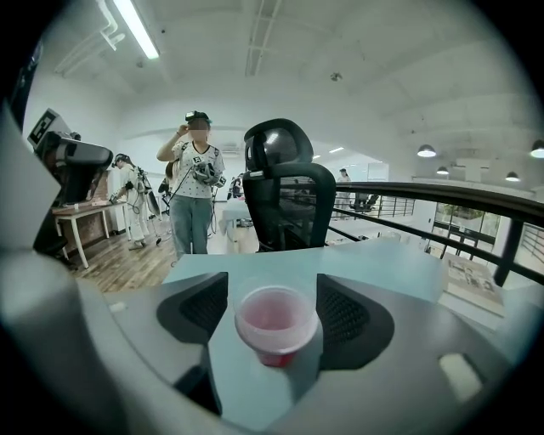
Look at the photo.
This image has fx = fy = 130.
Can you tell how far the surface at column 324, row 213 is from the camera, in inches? 14.1in
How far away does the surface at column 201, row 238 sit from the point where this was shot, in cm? 104.3cm
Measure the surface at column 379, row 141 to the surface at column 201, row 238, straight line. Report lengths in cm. 526.0cm
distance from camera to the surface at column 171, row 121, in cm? 187.8cm
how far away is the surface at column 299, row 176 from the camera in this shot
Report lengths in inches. 14.6in
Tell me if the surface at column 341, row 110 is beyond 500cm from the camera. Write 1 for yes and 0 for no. 0
